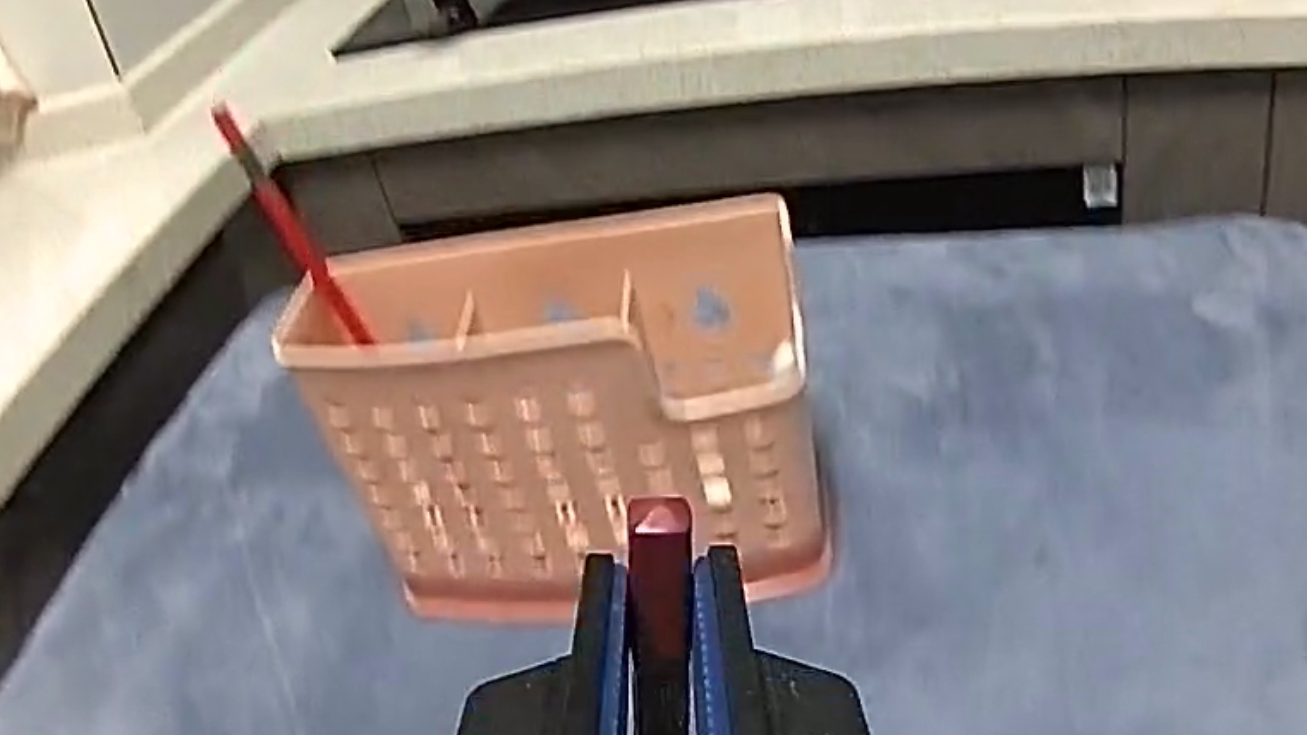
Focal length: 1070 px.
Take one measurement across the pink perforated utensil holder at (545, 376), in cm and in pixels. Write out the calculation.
True span ≈ 18.0 cm
Opposite edges: (333, 455), (805, 390)
Span in the image = √((805 − 333)² + (455 − 390)²) = 476 px
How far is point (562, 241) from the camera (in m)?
0.40
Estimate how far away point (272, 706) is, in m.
0.42
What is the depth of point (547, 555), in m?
0.42
